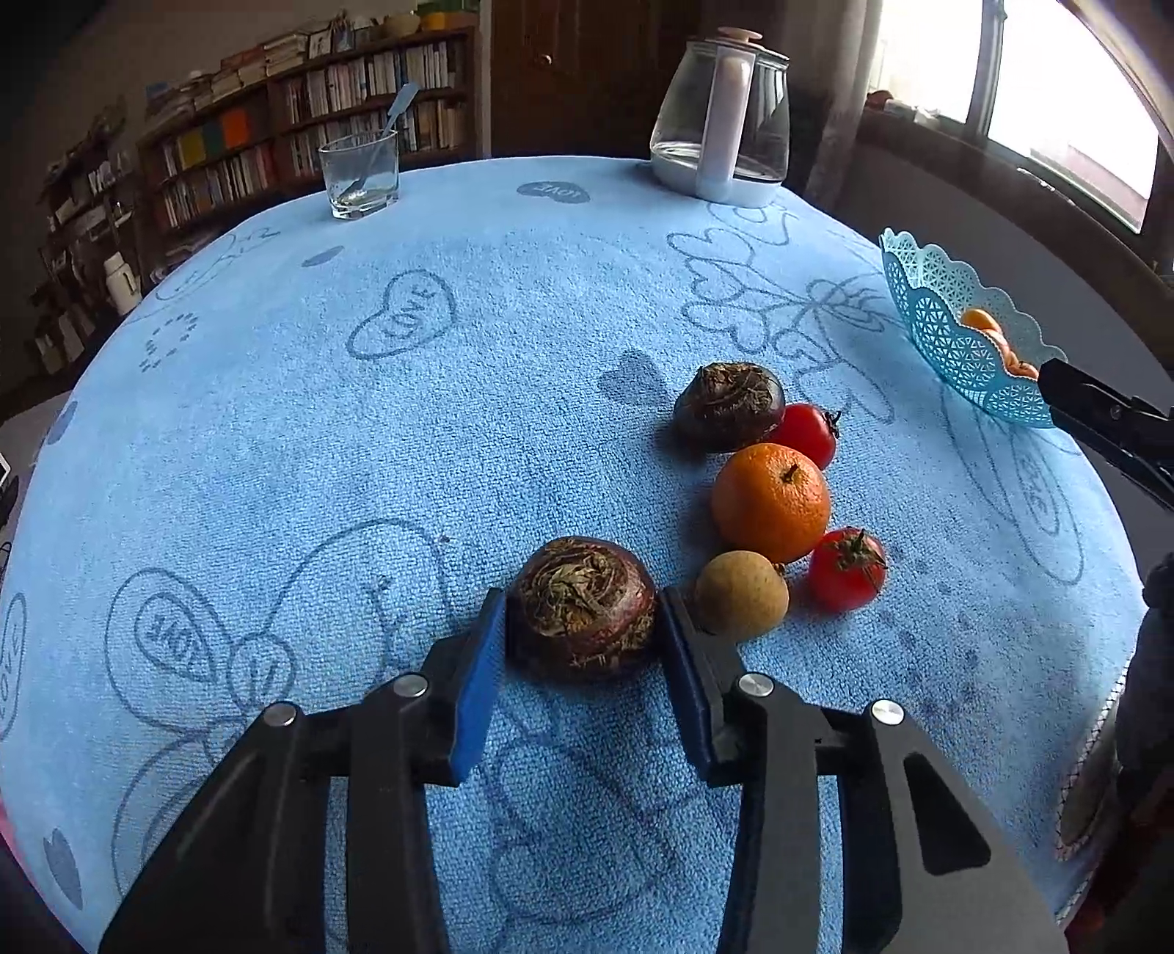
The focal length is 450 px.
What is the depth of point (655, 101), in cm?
136.0
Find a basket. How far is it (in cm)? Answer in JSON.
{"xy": [954, 346], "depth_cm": 18.4}
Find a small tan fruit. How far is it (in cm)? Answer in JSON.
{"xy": [742, 593], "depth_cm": 11.3}
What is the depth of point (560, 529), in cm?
14.4
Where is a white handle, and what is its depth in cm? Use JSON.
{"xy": [723, 122], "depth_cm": 27.8}
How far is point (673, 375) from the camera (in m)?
0.197
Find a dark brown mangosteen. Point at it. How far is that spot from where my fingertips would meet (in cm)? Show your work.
Where the fingertips would meet: pixel (581, 601), depth ≈ 13.1 cm
Dark brown mangosteen: pixel (584, 606), depth ≈ 10.7 cm
Ahead = object depth - fingertip depth = 10.7 - 13.1 = -2.4 cm
Right of the fingertips ≈ 0.1 cm
Down from the fingertips ≈ -0.5 cm
Straight-line distance = sqrt(ahead^2 + right^2 + down^2) = sqrt((-2.4)^2 + 0.1^2 + (-0.5)^2) = 2.5 cm
